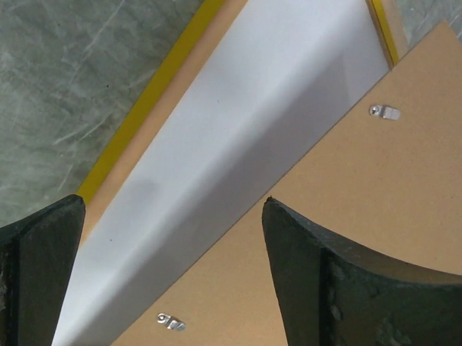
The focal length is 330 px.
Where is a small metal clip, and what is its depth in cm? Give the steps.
Pixel: (384, 112)
Endpoints: (369, 109), (400, 114)
Span in pixels = sqrt((400 - 369)^2 + (114 - 109)^2) = 31 px
Physical span: about 2.3 cm
Distance = focal length * physical span / span in pixels = 330 * 2.3 / 31 = 24.5 cm
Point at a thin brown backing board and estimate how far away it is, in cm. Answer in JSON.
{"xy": [400, 182], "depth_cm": 24.2}
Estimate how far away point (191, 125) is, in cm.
25.4
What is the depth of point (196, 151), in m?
0.270
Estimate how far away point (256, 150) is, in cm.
31.1
